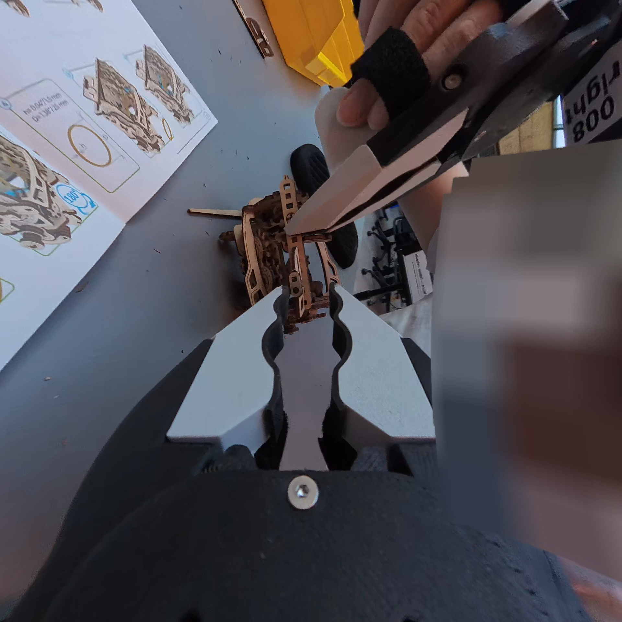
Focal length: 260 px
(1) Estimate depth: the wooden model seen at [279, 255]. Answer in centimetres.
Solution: Maybe 16.7 centimetres.
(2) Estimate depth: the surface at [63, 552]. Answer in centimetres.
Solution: Maybe 4.6 centimetres.
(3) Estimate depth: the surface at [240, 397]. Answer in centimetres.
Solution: Maybe 7.4 centimetres.
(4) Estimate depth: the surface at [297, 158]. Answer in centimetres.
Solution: Maybe 34.0 centimetres.
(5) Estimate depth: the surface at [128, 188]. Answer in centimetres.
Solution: Maybe 14.4 centimetres.
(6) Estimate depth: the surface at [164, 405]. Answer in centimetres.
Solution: Maybe 7.1 centimetres.
